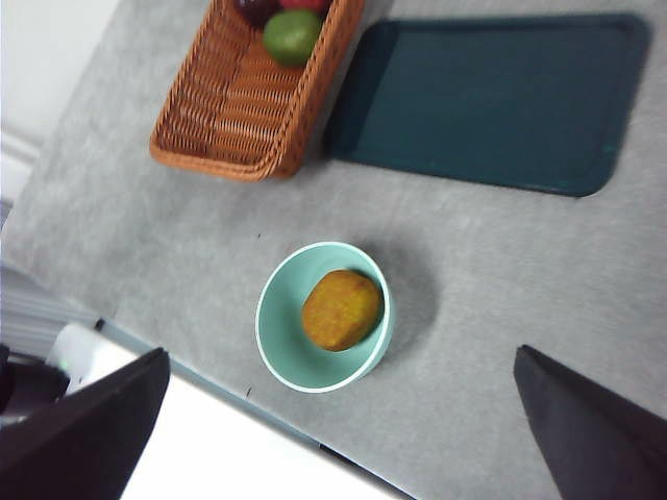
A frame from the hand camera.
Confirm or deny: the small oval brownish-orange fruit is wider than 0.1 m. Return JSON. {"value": false}
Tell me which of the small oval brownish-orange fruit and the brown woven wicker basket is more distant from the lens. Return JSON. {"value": "brown woven wicker basket"}
